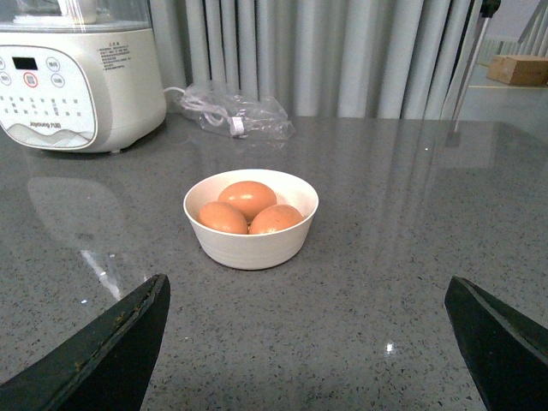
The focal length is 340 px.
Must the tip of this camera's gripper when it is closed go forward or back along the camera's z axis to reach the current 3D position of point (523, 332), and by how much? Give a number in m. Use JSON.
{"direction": "back", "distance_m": 0.026}

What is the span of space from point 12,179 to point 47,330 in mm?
303

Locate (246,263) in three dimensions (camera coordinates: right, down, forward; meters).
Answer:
(-0.023, 0.044, 0.281)

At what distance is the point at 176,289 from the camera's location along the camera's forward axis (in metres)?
0.27

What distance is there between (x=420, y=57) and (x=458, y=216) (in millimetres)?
411

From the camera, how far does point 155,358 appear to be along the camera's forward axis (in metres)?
0.09

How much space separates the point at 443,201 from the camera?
1.319 ft

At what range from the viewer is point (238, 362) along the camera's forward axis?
21.7cm

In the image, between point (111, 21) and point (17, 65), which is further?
point (111, 21)

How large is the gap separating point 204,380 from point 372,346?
0.11 m

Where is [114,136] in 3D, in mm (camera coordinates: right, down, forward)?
(-230, -105, 489)

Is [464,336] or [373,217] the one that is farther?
[373,217]

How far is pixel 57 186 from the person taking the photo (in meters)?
0.43

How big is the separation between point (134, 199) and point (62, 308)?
17.1 centimetres

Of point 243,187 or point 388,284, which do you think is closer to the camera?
point 388,284

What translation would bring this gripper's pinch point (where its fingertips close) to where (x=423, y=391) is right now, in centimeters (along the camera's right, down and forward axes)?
(8.1, 8.6, 10.1)

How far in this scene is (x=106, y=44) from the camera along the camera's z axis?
0.44m

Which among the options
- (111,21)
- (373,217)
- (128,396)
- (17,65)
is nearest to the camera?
(128,396)

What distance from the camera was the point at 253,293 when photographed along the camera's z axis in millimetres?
270

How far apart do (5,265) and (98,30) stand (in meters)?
0.31

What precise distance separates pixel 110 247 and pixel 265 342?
18.3cm

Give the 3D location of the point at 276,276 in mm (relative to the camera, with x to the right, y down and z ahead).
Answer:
(2, 57, 286)

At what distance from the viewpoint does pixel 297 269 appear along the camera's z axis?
0.968 feet

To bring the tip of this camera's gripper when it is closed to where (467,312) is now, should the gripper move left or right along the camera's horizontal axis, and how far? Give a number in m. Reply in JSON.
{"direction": "right", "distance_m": 0.044}

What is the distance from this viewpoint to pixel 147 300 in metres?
0.09

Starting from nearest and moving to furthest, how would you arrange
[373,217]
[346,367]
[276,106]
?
[346,367], [373,217], [276,106]

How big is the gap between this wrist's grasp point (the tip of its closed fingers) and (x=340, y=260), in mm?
213
